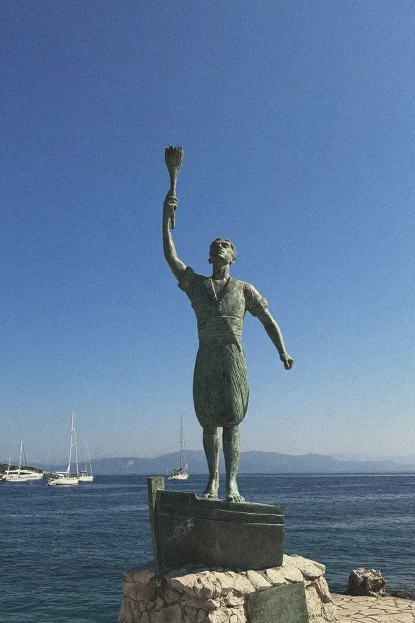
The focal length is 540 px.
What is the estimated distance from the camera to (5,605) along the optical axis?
41.6 ft

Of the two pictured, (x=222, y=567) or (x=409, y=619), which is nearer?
(x=222, y=567)

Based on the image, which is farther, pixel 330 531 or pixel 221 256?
pixel 330 531

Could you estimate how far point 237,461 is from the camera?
195 inches

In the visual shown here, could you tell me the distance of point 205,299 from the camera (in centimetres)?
514

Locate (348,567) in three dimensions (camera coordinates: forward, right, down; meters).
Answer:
(16.58, 4.35, 7.91)

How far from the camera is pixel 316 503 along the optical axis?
46.0m

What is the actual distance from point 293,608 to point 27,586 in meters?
13.4

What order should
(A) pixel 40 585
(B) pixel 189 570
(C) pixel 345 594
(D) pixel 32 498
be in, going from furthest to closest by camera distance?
(D) pixel 32 498
(A) pixel 40 585
(C) pixel 345 594
(B) pixel 189 570

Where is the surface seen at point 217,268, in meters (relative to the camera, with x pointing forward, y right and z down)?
(5.27, 0.10, -0.42)

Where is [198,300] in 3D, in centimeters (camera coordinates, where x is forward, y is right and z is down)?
(520, -8, -11)

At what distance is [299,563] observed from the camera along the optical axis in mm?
4631

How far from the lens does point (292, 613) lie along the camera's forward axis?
422 cm

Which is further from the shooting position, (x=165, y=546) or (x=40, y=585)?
(x=40, y=585)

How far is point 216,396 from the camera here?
4.81 meters

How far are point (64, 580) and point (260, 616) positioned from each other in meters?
13.9

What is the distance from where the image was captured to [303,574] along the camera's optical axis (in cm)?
452

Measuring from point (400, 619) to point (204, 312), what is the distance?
7028 mm

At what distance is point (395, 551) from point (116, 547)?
11141 millimetres

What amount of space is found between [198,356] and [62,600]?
1095 centimetres

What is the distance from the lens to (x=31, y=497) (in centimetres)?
5951

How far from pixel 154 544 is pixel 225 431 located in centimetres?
112

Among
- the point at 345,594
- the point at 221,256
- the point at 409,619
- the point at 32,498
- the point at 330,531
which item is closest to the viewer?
the point at 221,256
